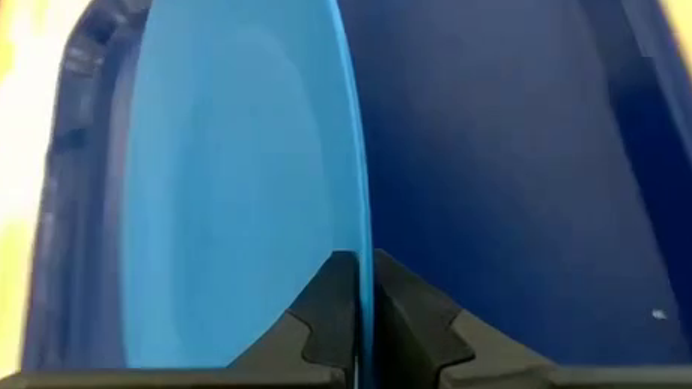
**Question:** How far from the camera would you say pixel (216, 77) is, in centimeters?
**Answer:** 15.6 centimeters

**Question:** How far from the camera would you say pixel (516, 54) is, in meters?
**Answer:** 0.197 meters

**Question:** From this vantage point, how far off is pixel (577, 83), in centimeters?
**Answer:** 18.5 centimeters

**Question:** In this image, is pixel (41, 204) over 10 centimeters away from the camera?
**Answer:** Yes

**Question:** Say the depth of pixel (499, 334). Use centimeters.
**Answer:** 6.9 centimeters

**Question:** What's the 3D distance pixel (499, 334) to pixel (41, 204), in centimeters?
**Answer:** 32.7 centimeters

